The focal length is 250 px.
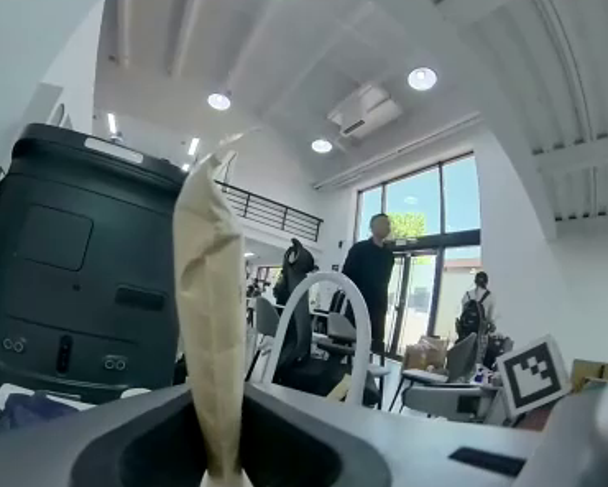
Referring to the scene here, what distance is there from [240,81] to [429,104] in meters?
4.095

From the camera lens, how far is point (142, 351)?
446mm

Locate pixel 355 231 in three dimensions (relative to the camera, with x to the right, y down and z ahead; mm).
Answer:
(1385, -331, 6916)

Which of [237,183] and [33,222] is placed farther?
[237,183]

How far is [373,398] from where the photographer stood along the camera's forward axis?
1090mm

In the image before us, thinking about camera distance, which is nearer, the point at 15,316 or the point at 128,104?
the point at 15,316

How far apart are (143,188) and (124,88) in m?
6.271

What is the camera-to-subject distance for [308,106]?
5.620m

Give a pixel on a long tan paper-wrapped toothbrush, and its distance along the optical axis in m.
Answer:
[206,338], 0.071 m

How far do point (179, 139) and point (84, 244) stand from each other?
5.965 meters

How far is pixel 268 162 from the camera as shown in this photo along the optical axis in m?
6.556

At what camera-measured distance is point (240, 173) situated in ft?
20.261

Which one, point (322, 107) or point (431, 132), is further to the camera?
point (322, 107)

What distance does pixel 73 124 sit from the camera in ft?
4.726

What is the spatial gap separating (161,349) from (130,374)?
95mm

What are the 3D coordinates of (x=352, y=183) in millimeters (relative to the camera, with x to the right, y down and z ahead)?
(1365, -1645, 7099)

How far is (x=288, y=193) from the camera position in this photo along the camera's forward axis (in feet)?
22.814

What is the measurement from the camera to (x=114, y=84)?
13.450ft
